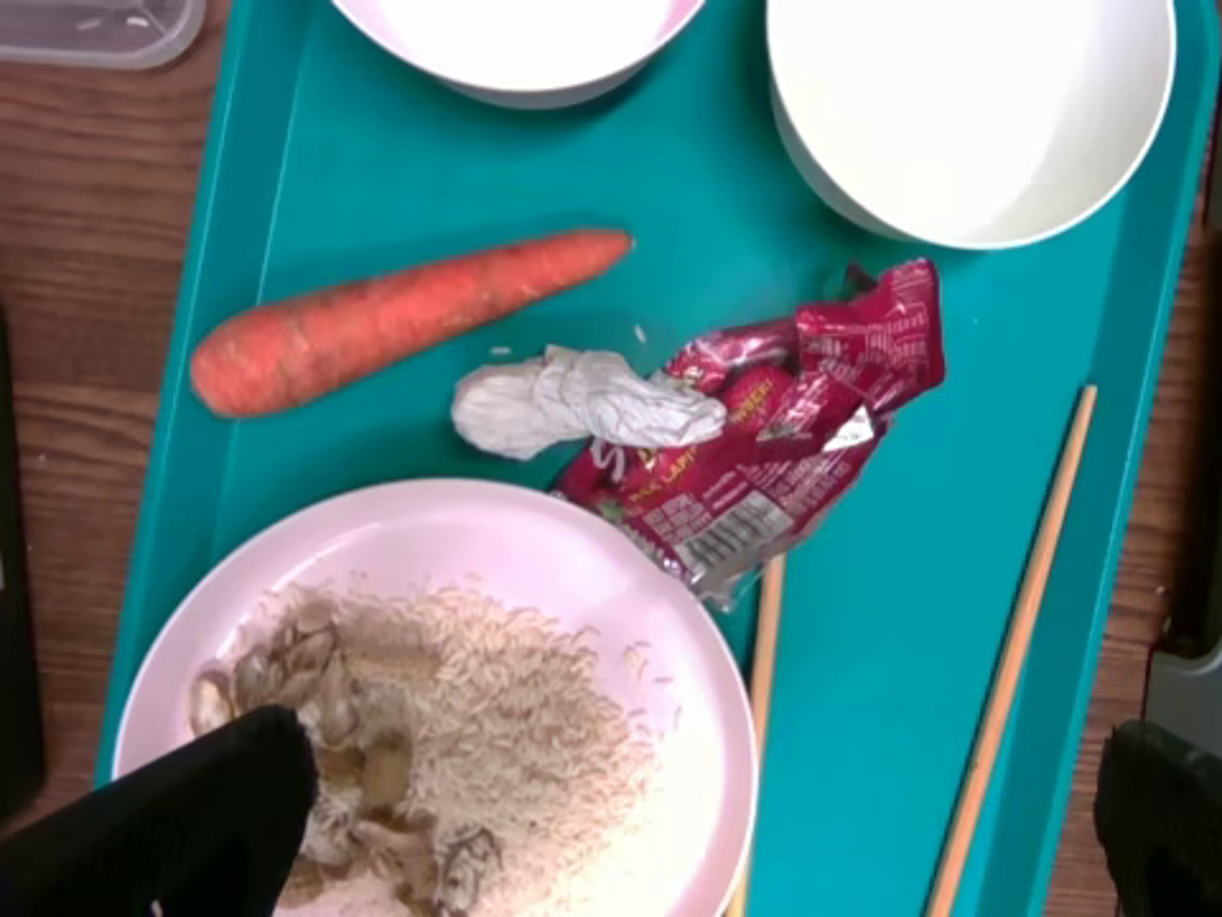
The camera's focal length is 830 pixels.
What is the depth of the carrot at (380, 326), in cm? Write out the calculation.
Real size ≈ 12.5 cm
Edges: (192, 380), (620, 258)
Apparent size = sqrt((620 - 192)^2 + (380 - 258)^2) = 445 px
Distance = focal length * real size / apparent size = 830 * 12.5 / 445 = 23.3 cm
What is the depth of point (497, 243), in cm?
25.7
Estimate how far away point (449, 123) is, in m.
0.25
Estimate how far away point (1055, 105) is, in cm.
25.3
